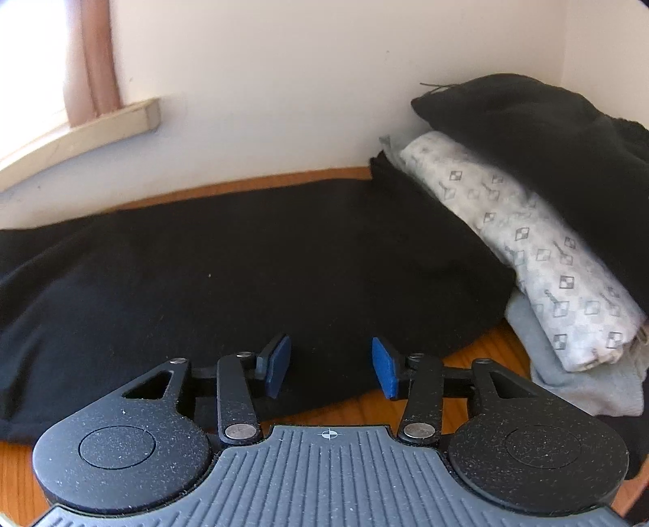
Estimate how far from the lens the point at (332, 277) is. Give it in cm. I'd estimate 18.0 cm.
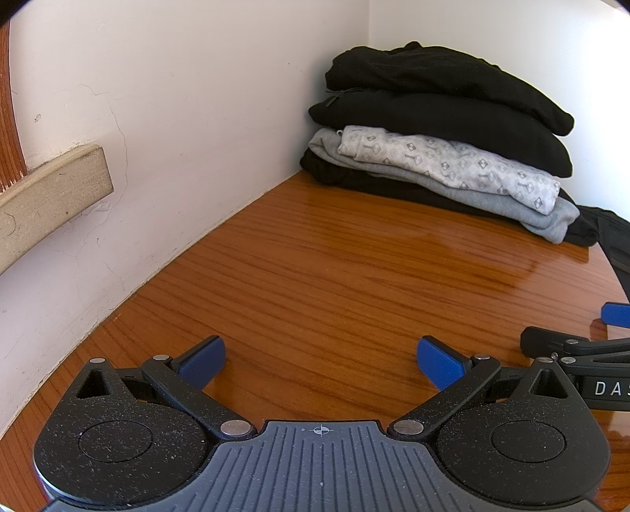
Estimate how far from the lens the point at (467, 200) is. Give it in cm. I'd estimate 28.0 cm.
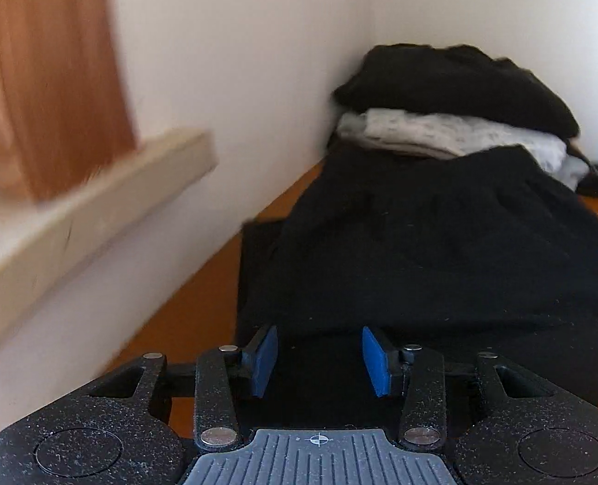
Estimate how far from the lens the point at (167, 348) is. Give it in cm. I'd estimate 20.9 cm.
